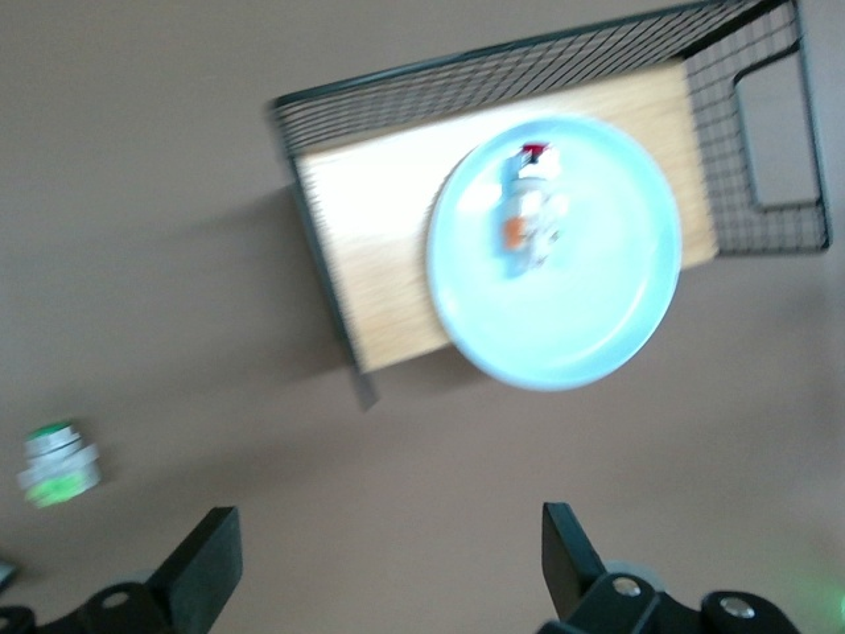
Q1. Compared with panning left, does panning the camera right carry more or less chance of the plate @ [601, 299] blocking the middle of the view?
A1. more

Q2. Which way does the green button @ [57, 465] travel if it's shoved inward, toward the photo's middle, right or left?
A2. right

